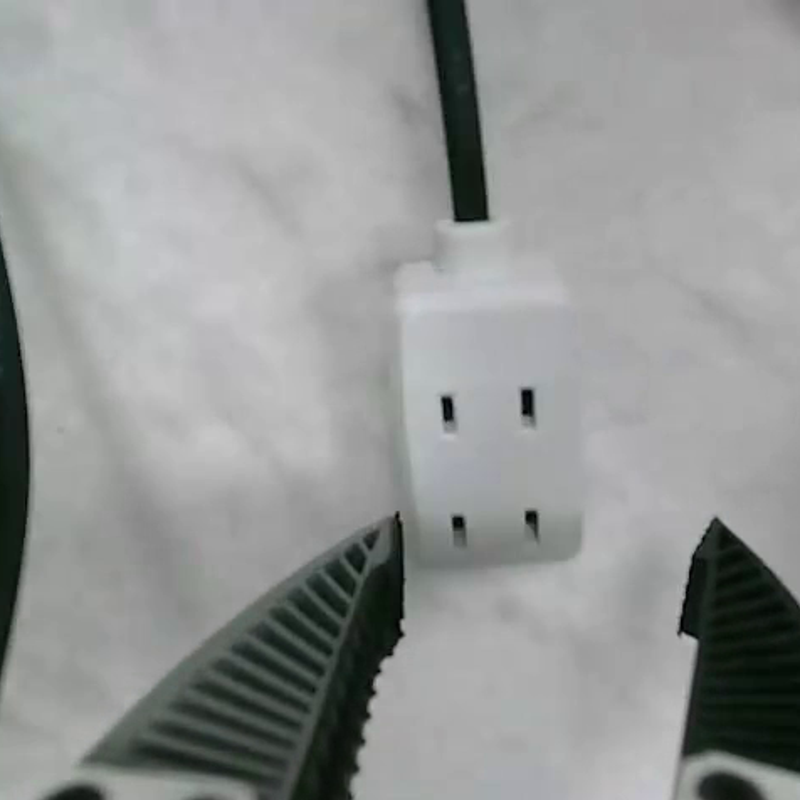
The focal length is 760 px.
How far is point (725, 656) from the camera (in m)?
0.100
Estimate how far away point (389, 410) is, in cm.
12.9
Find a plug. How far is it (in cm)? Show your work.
Position in the image: (486, 370)
Edge pixels: (481, 222), (493, 563)
Size in pixels = √((493 - 481)² + (563 - 222)²) = 341 px
Real size ≈ 5.1 cm
Distance from the camera = focal length × real size / size in pixels = 760 × 5.1 / 341 = 11.4 cm
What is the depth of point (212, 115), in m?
0.105
